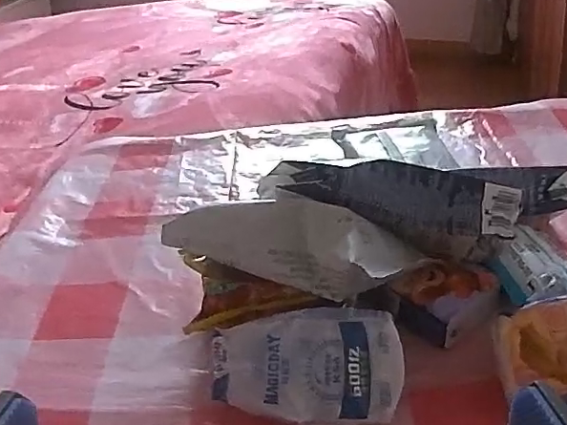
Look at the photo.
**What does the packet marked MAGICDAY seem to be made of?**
It seems to be made of thin plastic.

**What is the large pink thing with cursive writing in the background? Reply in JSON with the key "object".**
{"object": "bed with a pink bedspread"}

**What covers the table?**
A shiny red and white checked cover is spread over it.

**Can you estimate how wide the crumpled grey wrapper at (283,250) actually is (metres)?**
~0.045 metres.

